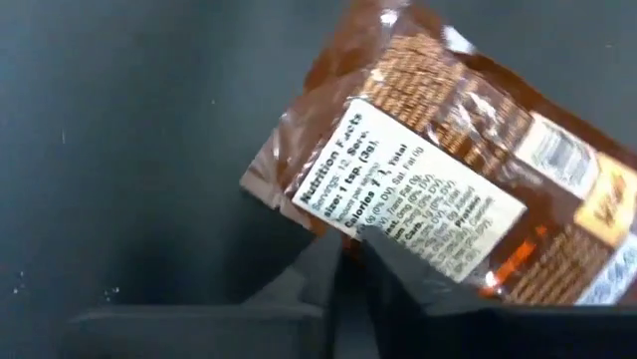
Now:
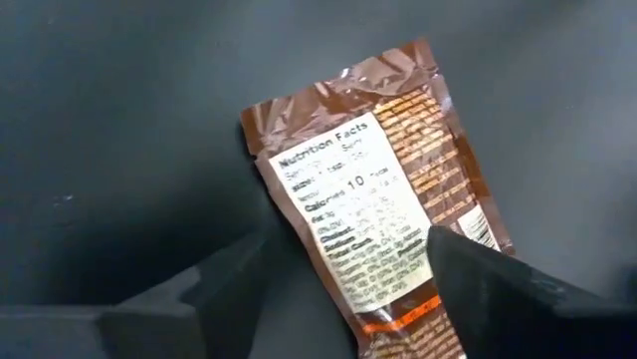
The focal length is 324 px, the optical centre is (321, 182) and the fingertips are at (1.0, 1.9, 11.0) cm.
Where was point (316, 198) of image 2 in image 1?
[350, 211]
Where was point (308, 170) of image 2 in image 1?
[329, 191]
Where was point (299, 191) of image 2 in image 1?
[333, 214]
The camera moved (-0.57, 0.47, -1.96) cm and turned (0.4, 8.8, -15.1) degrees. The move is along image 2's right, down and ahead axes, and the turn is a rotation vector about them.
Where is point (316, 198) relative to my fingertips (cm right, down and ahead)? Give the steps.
Same point in image 1: (350, 211)
Lens distortion: small
With the camera's turn undone = (350, 211) rotated by (-0.4, -8.8, 15.1) degrees = (292, 213)
Parallax in x = 292 - 316 = -24 px
Pixels from centre = 292 - 321 = -29 px
Depth = (focal length * move right - pixels from centre * move ahead) / parallax = (324 * (-0.57) - (-29) * (-1.96)) / (-24) = (-184.68 - 56.84) / (-24) = -241.52 / (-24) = 10.1 cm
Right of the camera = (x - centre x) * depth / focal length = (316 - 321) * 10.1 / 324 = -0.2 cm
Down from the camera = (y - centre y) * depth / focal length = (198 - 182) * 10.1 / 324 = 0.5 cm
From the fingertips = (right, down, depth) - fingertips = (-0.2, 0.5, 10.1) - (1.0, 1.9, 11.0) = (-1.2, -1.4, -0.9) cm
Between the fingers? maybe
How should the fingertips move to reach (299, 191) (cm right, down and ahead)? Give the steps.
Same point in image 1: (333, 214)
Lens distortion: small
With the camera's turn undone = (333, 214) rotated by (-0.4, -8.8, 15.1) degrees = (274, 212)
Parallax in x = 274 - 299 = -25 px
Pixels from centre = 274 - 321 = -47 px
Depth = (focal length * move right - pixels from centre * move ahead) / parallax = (324 * (-0.57) - (-47) * (-1.96)) / (-25) = (-184.68 - 92.12) / (-25) = -276.8 / (-25) = 11.1 cm
Right of the camera = (x - centre x) * depth / focal length = (299 - 321) * 11.1 / 324 = -0.8 cm
Down from the camera = (y - centre y) * depth / focal length = (191 - 182) * 11.1 / 324 = 0.3 cm
From the fingertips = (right, down, depth) - fingertips = (-0.8, 0.3, 11.1) - (1.0, 1.9, 11.0) = (-1.8, -1.6, 0.1) cm
Between the fingers? maybe
